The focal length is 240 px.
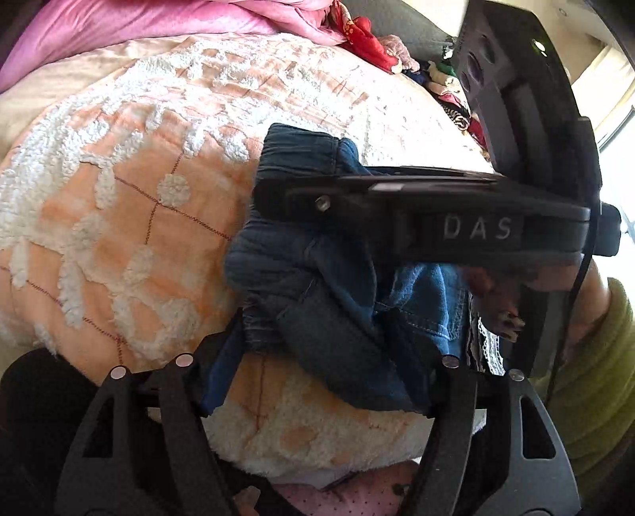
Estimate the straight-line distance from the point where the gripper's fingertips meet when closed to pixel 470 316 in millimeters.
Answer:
131

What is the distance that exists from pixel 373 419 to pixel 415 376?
0.075 metres

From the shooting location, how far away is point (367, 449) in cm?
12.1

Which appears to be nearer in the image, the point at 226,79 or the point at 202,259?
the point at 202,259

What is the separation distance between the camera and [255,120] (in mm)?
170

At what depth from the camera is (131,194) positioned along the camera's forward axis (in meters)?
0.097

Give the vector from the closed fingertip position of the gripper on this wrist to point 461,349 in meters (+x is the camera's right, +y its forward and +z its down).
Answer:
(0.110, 0.021, 0.038)

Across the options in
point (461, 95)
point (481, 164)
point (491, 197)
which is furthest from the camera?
point (461, 95)

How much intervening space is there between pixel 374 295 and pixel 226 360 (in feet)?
0.203

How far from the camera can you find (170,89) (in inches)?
5.87

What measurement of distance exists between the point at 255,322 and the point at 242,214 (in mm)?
55

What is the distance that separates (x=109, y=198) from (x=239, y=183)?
75mm

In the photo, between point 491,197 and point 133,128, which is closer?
point 491,197

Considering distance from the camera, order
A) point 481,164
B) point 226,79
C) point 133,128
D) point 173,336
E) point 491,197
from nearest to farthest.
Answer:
point 491,197 → point 173,336 → point 133,128 → point 226,79 → point 481,164

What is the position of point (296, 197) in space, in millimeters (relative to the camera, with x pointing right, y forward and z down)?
(-7, 84, -20)

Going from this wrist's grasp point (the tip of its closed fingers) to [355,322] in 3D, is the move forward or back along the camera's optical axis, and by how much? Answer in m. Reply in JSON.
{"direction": "back", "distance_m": 0.040}

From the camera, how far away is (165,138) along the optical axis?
0.374 feet

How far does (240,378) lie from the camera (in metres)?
0.094

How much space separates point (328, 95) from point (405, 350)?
29.6 centimetres

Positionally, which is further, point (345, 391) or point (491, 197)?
point (345, 391)

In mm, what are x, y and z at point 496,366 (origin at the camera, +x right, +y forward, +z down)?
(148, 145, 93)

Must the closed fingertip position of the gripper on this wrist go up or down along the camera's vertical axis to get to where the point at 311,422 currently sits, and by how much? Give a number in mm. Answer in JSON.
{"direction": "down", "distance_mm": 52}

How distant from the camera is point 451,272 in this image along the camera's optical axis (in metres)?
0.173

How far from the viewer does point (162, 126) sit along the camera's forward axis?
115 mm

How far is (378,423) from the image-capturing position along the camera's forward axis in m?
0.121

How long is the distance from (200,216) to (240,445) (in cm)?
11.5

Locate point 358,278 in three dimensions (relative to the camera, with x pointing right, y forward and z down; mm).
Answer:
(16, 92, 10)
